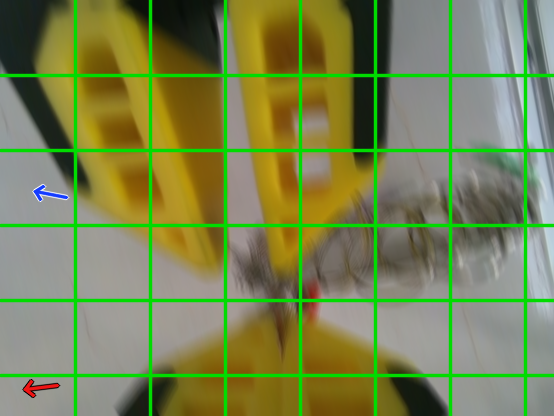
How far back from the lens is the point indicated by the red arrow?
38.6 cm.

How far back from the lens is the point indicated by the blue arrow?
36.3 cm.

